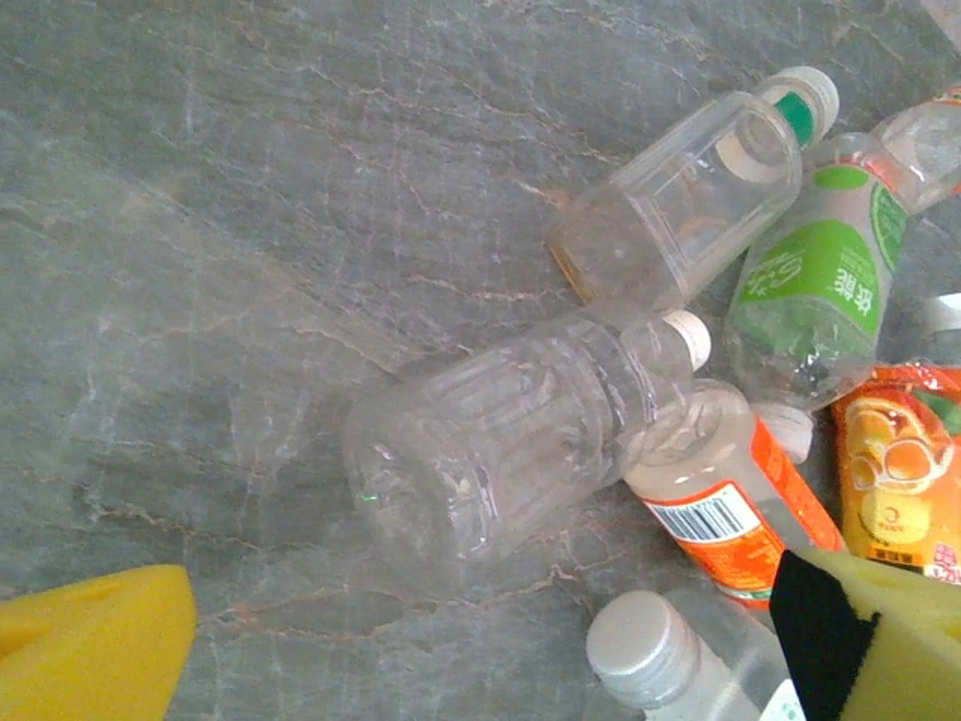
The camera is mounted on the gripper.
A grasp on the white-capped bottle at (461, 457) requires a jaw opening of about 5.4 centimeters.
